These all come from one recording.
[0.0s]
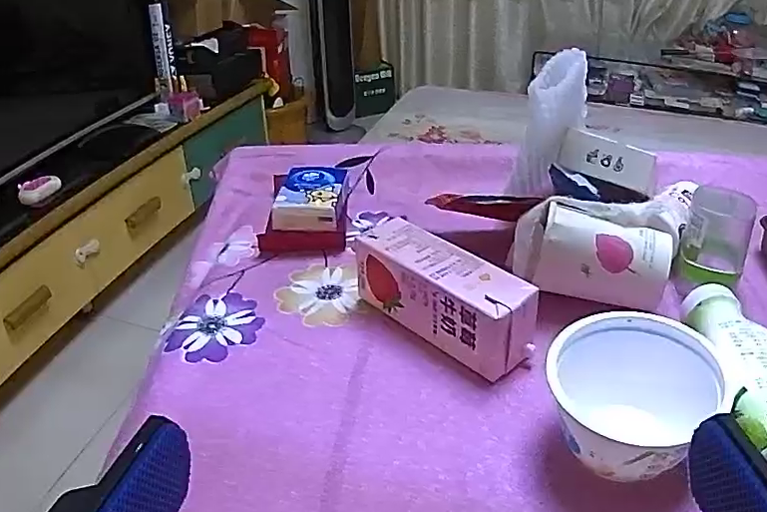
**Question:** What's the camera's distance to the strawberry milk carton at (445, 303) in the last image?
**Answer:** 34.5 centimetres from the camera.

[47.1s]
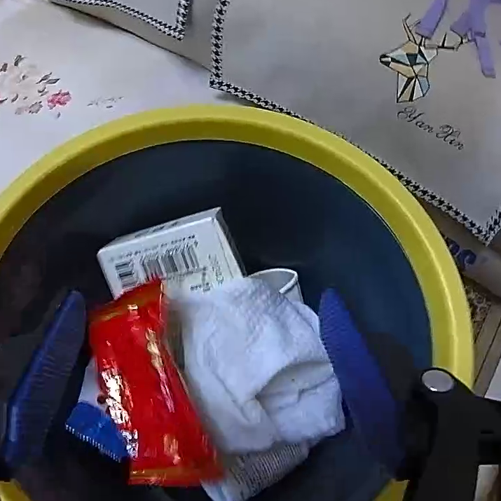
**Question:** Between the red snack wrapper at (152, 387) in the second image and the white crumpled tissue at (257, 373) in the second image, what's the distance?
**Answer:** About 5.2 centimetres.

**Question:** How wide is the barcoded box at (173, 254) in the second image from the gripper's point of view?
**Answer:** That'd be about 3.5 centimetres.

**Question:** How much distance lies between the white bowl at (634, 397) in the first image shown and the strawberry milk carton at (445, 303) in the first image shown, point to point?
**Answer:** roughly 11.7 centimetres

